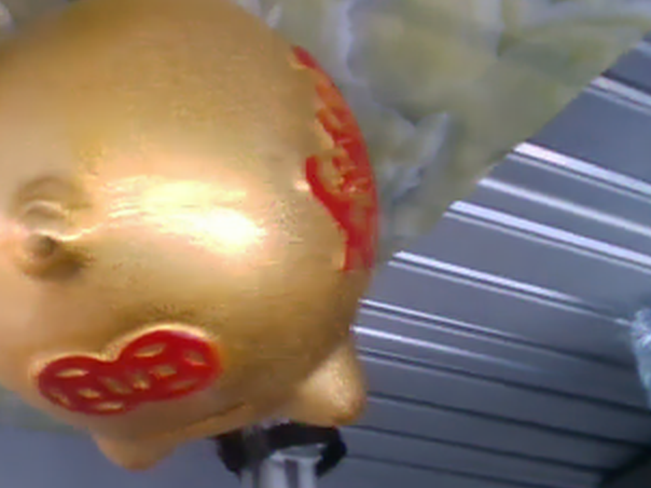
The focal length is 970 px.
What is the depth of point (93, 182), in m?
0.227
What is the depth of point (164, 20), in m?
0.245
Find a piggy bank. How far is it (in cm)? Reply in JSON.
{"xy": [139, 206], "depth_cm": 22.8}
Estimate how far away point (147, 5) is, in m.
0.250
